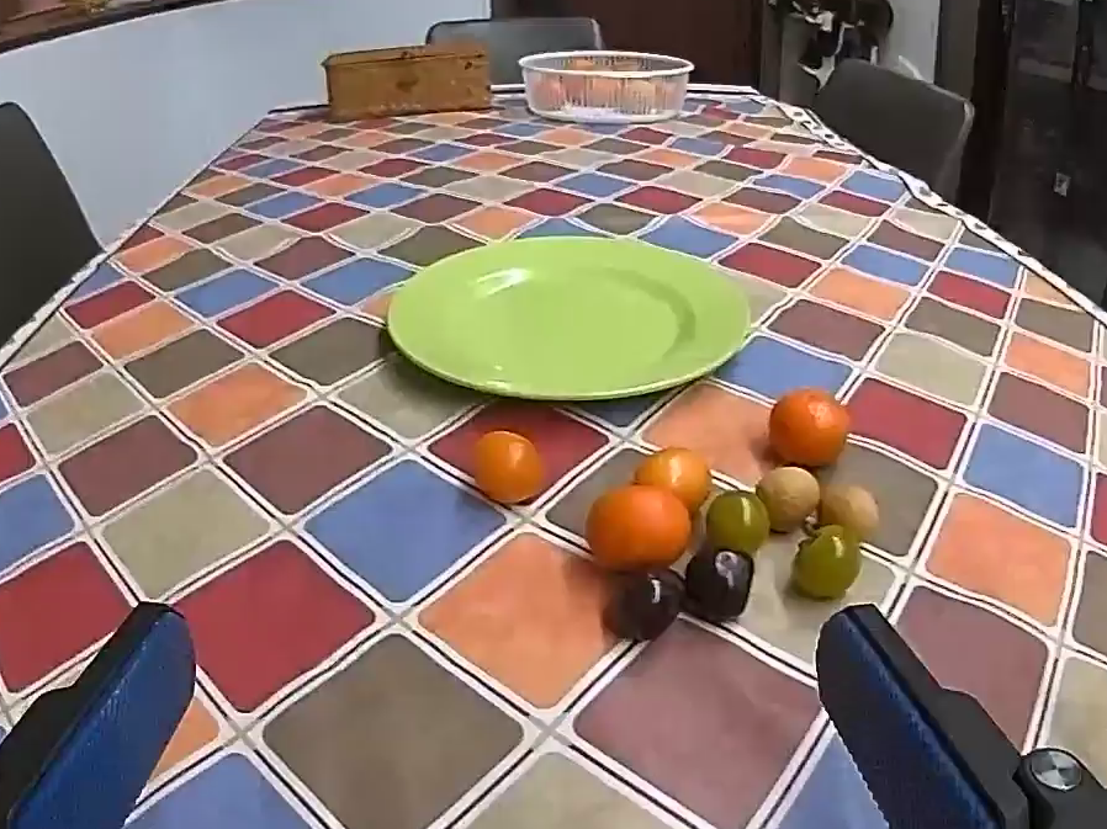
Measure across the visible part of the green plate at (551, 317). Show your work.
Physical span ≈ 21.8 cm
Opposite edges: (388, 318), (748, 318)
Span in pixels = 748 - 388 = 360 px
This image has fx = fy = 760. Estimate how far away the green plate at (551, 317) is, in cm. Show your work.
Depth = focal length × physical span / span in pixels = 760 × 21.8 / 360 = 46.0 cm
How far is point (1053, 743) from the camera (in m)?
0.200
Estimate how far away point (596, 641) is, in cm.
26.7
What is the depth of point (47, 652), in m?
0.259
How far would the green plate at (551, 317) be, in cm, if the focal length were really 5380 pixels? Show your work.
Depth = focal length × physical span / span in pixels = 5380 × 21.8 / 360 = 325.8 cm
